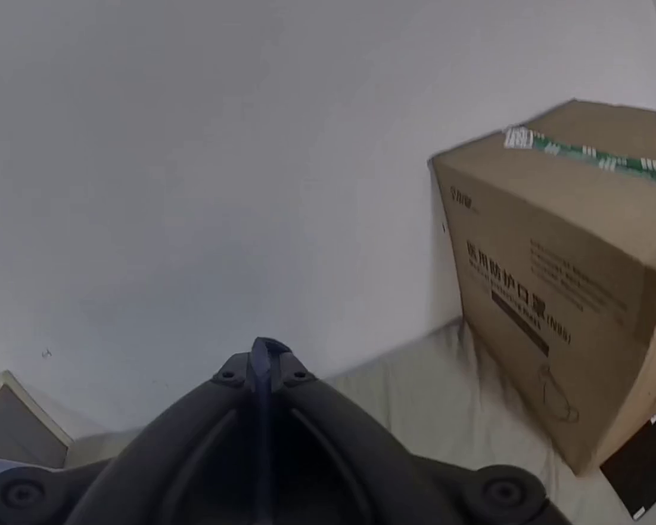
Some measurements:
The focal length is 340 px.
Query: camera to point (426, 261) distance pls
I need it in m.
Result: 0.895m
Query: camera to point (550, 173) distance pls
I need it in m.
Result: 0.513m
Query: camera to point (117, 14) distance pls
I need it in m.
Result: 0.483m
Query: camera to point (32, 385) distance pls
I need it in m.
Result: 0.845m
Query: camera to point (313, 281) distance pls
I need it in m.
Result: 0.851m
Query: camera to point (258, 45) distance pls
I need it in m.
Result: 0.589m
